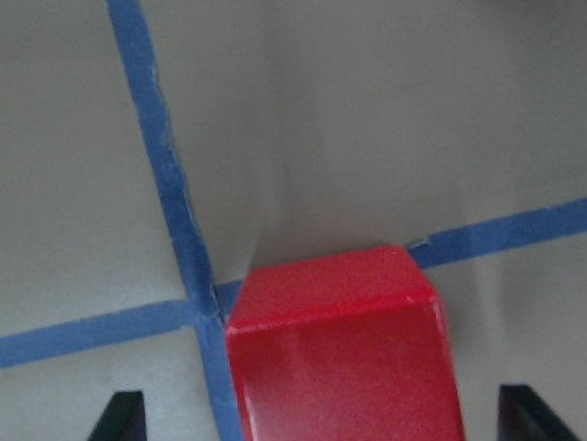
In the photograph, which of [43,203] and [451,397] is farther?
[43,203]

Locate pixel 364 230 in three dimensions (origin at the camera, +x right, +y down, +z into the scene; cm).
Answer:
(2.1, 0.3, 17.5)

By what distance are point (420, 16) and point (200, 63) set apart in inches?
2.54

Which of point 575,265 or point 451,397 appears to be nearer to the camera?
point 451,397

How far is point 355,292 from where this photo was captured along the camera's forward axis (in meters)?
0.14

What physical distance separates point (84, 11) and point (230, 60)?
45 millimetres

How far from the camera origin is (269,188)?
17.4cm

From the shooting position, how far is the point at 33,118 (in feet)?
0.56

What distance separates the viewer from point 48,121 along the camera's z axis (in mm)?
172

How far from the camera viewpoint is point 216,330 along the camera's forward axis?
0.18 meters

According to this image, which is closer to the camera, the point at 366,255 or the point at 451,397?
the point at 451,397

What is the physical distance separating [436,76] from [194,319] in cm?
10.3

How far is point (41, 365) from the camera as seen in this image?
185 mm

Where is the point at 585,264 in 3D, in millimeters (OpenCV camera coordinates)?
(86, 13, 175)

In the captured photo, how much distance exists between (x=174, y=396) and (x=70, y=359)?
0.114 feet

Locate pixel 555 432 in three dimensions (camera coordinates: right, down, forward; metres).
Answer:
(0.054, 0.044, 0.124)

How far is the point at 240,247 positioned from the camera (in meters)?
0.18

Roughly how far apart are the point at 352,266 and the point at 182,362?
6.5cm

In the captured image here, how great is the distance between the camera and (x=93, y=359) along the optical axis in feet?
0.60

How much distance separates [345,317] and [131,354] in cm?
8.5

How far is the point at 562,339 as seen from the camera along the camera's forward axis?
17.9 centimetres
